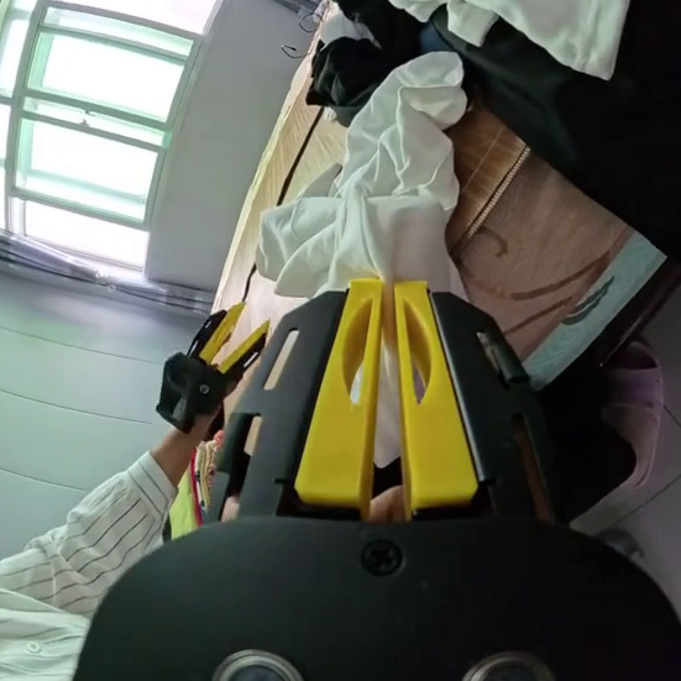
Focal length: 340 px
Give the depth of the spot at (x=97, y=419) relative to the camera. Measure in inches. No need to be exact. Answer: 94 inches
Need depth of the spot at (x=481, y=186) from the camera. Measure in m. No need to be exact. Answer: 0.31 meters
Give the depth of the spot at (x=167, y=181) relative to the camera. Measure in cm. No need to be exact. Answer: 258 centimeters
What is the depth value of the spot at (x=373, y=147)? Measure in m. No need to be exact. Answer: 0.44 meters
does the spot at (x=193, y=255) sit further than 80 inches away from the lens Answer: Yes
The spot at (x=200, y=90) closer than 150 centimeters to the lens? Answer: No
